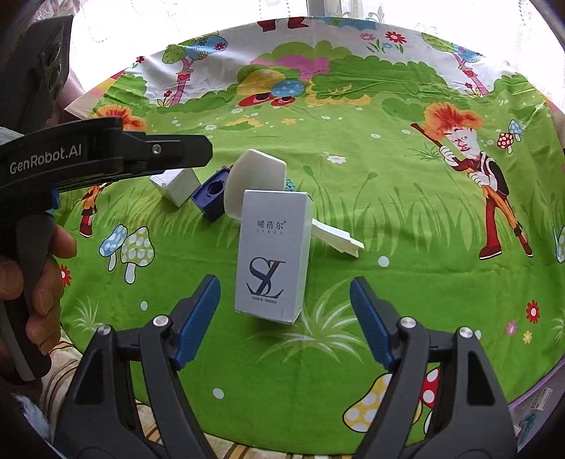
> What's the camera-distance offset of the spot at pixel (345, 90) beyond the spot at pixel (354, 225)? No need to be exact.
Roughly 11 centimetres farther from the camera.
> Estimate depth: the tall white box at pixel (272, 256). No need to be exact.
It's roughly 13 centimetres from the lens.
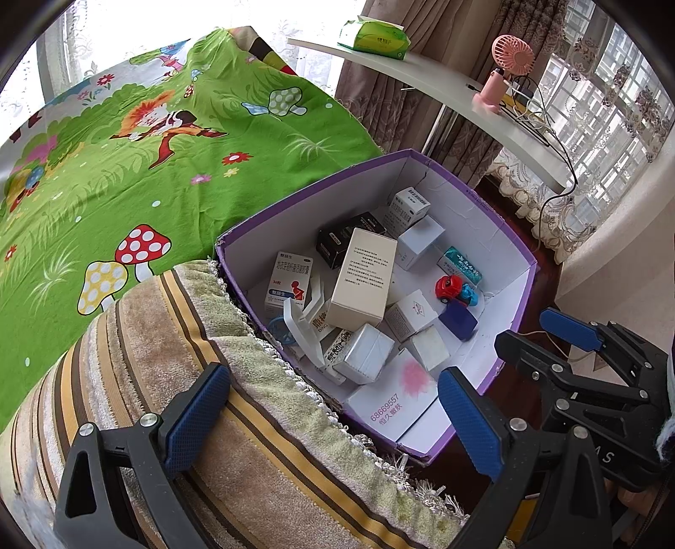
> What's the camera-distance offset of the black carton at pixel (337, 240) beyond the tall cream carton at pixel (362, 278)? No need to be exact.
Roughly 6 centimetres farther from the camera.
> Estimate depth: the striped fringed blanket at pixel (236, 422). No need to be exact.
It's roughly 9 centimetres from the lens.
